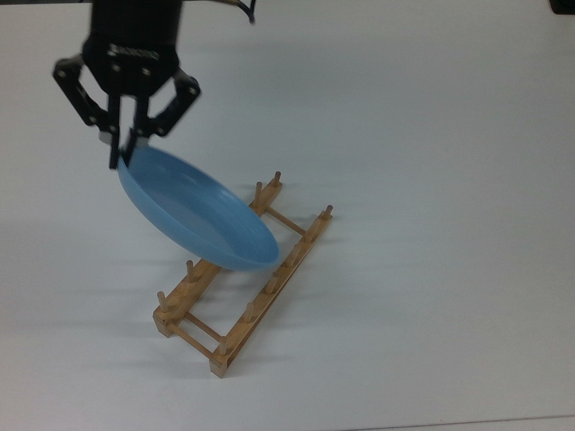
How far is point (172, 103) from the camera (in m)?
0.501
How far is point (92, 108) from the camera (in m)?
0.489
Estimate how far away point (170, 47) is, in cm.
47.5
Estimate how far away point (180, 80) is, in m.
0.496
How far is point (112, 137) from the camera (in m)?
0.508
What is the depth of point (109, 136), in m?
0.507
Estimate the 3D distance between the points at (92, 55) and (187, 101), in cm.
9.0
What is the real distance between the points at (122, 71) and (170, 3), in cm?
7.3
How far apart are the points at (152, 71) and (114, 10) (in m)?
0.060
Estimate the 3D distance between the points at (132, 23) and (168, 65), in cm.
5.6
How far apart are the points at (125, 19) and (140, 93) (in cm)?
6.8
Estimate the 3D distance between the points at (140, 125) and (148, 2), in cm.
11.2
